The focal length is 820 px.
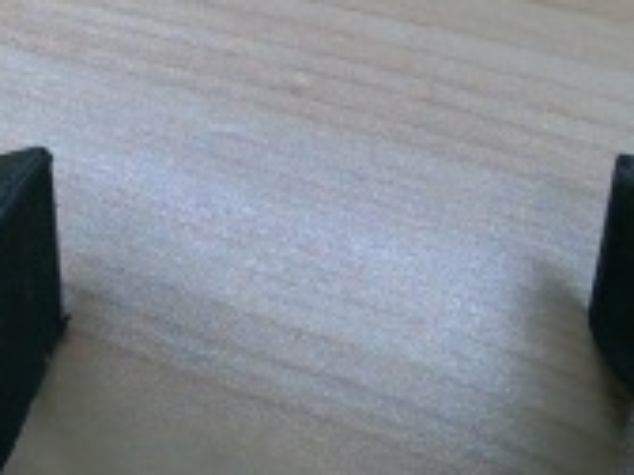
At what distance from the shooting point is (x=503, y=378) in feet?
0.34

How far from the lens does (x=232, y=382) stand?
0.334 feet

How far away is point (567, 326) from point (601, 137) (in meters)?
0.03

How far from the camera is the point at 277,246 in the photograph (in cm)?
11.0

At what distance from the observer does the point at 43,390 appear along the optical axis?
0.327 ft

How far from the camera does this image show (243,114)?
11.8 centimetres

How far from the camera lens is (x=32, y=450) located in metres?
0.10

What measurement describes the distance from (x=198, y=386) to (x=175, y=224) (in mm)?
22

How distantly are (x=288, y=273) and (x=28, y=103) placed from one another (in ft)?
0.15

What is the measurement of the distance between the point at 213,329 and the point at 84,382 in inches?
0.67

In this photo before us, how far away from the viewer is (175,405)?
100 millimetres

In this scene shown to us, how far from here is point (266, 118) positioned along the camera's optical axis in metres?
0.12

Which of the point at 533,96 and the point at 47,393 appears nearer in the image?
the point at 47,393

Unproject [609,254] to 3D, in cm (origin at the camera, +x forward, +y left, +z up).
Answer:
(9.0, -3.1, -0.2)

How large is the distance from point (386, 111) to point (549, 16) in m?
0.03

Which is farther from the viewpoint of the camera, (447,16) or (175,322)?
(447,16)

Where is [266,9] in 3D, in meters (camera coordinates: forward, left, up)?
(0.126, 0.008, 0.036)

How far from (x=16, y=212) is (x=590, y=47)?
0.09m

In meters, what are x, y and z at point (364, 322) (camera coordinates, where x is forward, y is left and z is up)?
(0.106, -0.006, -0.011)

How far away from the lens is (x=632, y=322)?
0.09 metres
